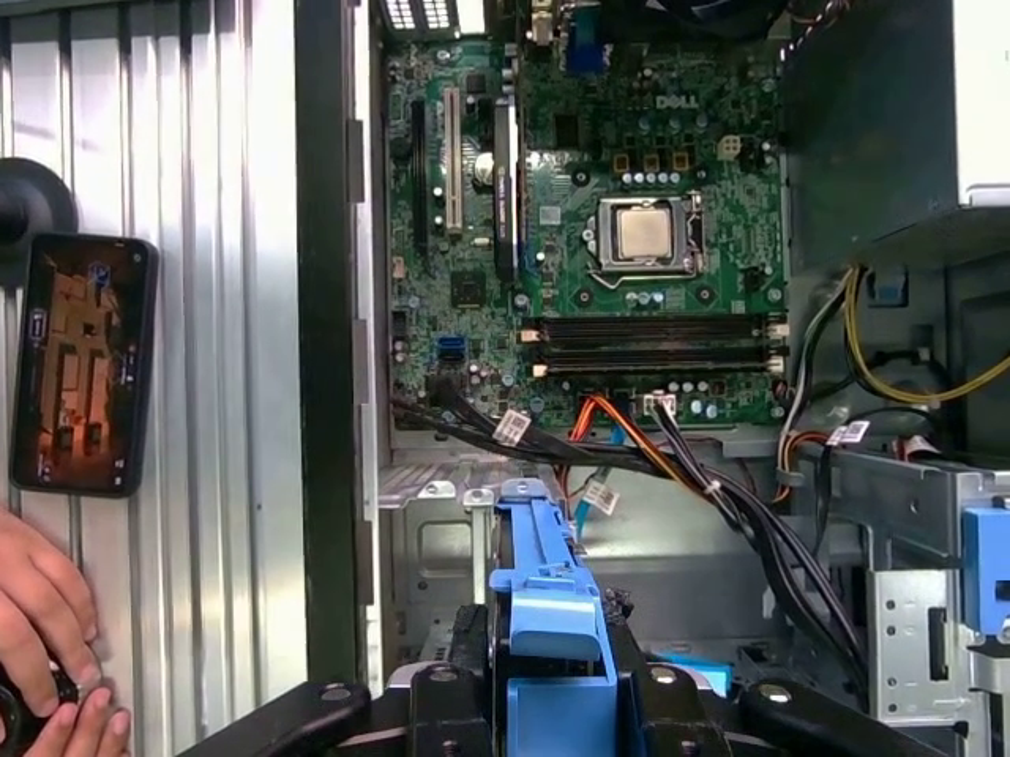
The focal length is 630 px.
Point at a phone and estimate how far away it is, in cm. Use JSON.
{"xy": [81, 361], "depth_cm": 39.2}
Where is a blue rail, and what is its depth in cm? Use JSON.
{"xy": [545, 587], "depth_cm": 13.4}
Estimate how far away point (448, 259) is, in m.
0.39
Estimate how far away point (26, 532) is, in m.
0.39
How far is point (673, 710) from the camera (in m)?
0.10
